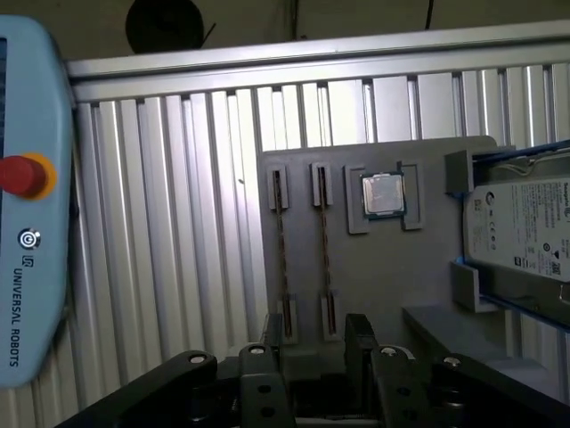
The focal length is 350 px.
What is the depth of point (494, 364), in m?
0.179
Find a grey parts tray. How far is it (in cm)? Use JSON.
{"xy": [383, 294], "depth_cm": 30.5}
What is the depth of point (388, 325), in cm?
30.6
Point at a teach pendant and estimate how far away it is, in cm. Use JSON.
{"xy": [31, 178], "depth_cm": 25.5}
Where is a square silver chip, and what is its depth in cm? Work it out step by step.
Location: (383, 194)
Edges: (381, 173), (384, 215)
Span in pixels = sqrt((384 - 381)^2 + (215 - 173)^2) = 42 px
Actual span ≈ 3.4 cm
Depth = focal length * actual span / span in pixels = 350 * 3.4 / 42 = 28.3 cm
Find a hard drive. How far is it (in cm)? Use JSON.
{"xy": [520, 223], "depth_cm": 22.8}
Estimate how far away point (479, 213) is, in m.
0.271
